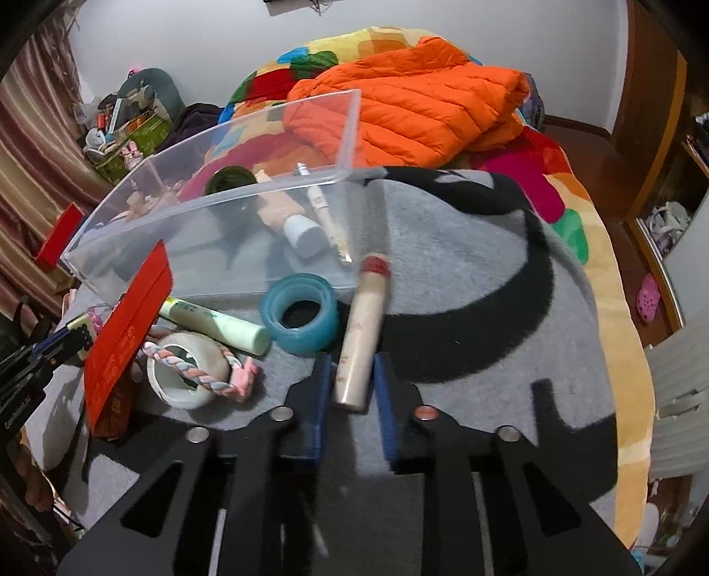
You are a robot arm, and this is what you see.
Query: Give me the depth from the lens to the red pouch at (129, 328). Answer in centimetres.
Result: Around 10.7 cm.
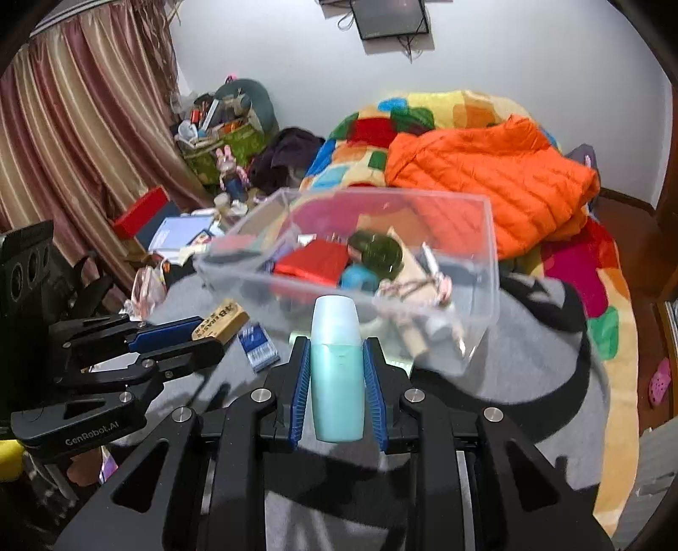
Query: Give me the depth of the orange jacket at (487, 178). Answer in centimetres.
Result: Around 38.5 cm.
